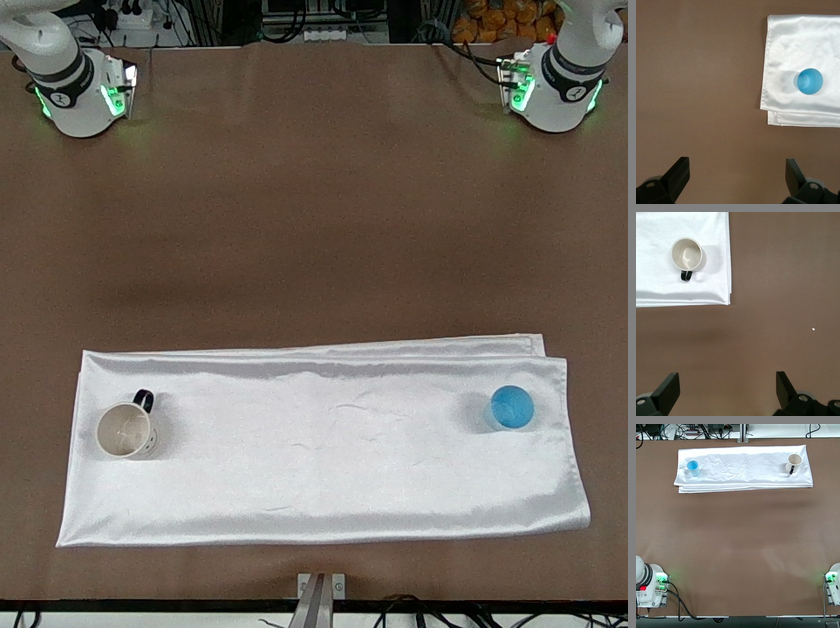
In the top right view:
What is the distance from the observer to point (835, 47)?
515 mm

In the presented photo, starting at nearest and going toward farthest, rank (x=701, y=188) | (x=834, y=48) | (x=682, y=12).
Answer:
(x=834, y=48) → (x=682, y=12) → (x=701, y=188)

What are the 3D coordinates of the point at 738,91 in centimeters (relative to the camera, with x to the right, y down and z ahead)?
(0.1, -3.5, 56.7)

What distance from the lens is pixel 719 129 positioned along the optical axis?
1.933ft

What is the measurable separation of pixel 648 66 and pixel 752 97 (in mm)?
375

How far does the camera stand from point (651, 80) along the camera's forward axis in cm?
59.1

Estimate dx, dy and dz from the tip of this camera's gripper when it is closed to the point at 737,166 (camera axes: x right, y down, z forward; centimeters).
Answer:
(-0.2, 17.2, 43.6)

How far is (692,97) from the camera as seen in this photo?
1.917ft

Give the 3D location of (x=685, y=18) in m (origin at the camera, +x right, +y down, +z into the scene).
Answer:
(-0.171, -0.276, 0.555)

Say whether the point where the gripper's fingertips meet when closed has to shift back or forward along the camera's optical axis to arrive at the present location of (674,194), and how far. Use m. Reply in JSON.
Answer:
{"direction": "back", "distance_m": 0.038}

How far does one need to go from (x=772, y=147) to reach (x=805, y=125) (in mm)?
141

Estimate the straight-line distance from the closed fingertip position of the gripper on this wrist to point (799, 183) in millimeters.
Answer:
69

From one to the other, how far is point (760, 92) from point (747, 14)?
25.7 cm

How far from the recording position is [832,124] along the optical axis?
0.541 metres

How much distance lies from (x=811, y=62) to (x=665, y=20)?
50.1cm

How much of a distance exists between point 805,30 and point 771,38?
112 millimetres

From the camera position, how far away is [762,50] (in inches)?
21.37

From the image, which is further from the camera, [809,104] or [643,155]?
[643,155]

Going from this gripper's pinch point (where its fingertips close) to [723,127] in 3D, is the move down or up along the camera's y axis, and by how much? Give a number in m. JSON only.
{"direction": "down", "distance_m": 0.027}

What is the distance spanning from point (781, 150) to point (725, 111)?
0.794 feet

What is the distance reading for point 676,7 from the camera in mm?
554

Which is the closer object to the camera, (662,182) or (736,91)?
(662,182)

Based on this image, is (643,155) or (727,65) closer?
(727,65)

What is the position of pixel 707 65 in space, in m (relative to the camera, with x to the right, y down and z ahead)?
(-0.104, -0.123, 0.567)

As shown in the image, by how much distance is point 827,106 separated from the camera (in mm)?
535

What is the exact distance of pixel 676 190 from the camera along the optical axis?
0.127 meters

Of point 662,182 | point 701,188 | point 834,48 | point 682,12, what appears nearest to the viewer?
point 662,182
